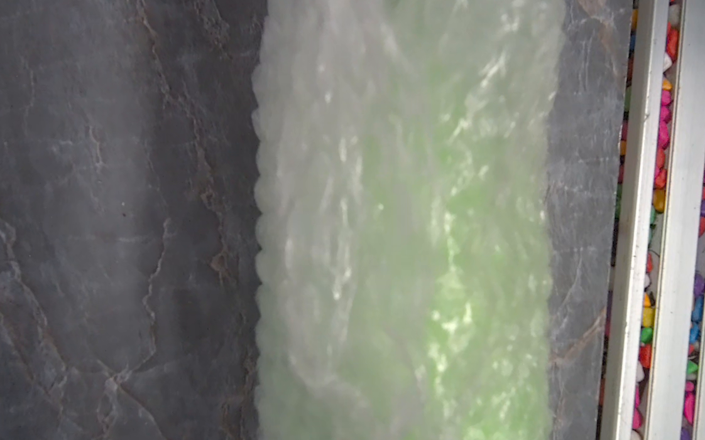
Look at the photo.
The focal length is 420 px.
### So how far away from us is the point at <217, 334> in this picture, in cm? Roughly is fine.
The point at <217, 334> sits about 16 centimeters away.

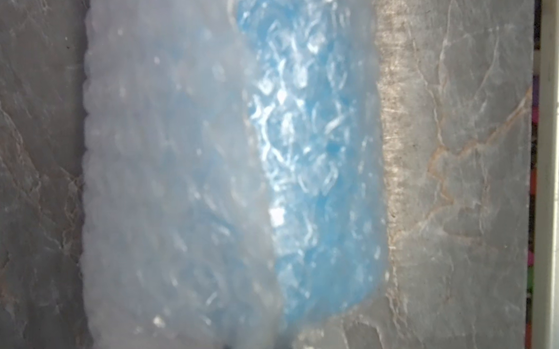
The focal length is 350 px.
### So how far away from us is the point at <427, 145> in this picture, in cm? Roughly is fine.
The point at <427, 145> sits about 17 centimeters away.

